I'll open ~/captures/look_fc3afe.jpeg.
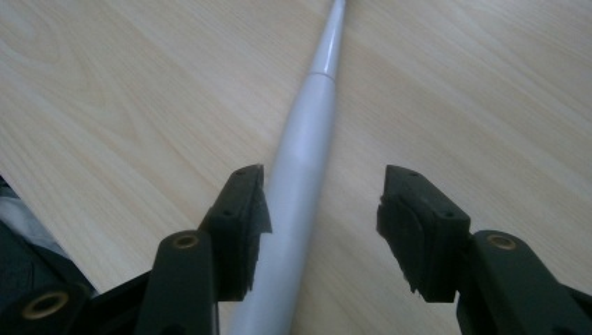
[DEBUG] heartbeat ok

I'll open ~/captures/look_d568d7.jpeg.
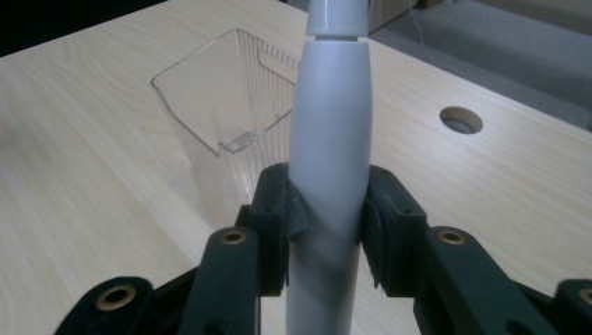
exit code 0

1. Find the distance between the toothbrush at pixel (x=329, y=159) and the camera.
84 mm
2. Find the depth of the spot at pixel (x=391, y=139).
339 mm
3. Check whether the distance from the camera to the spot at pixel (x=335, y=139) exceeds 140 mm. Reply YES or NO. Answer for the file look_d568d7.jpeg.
NO
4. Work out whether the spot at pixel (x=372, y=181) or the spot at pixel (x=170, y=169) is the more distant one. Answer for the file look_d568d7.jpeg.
the spot at pixel (x=170, y=169)
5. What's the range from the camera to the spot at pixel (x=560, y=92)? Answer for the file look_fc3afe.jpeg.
168 mm
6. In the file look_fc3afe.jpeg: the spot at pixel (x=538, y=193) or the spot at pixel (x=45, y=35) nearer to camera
the spot at pixel (x=538, y=193)
